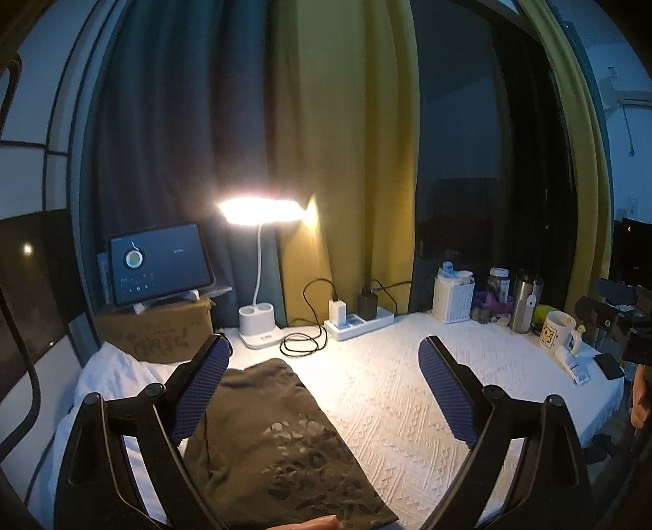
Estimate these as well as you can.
- Does the white power strip located at 358,324 sit beyond the 1400 millimeters mark from the camera?
- Nope
- Guess how far the cardboard box located at 157,332 is from the lens. (in millimetres)
- 428 millimeters
- Let me know the depth of the white basket located at 452,300. (in millimetres)
- 617 millimeters
- Looking at this photo, what's the depth of the white desk lamp located at 261,212? (in millimetres)
- 488 millimeters
- What's the range from the camera to pixel 417,416? (in millimetres)
- 346 millimeters
